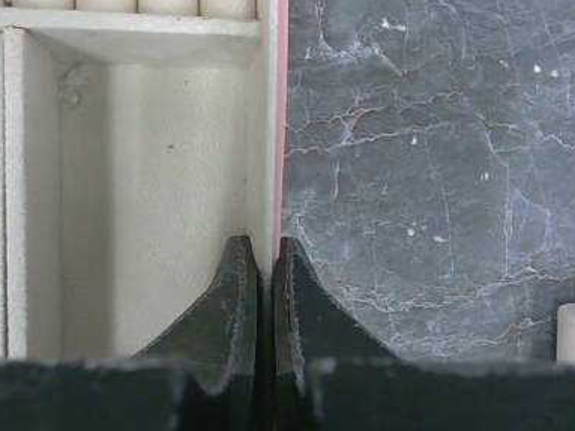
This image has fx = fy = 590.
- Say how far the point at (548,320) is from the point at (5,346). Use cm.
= 19.0
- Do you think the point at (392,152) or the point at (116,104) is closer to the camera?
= point at (116,104)
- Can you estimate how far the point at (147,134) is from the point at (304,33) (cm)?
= 8.0
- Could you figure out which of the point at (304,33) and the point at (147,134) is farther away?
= point at (304,33)
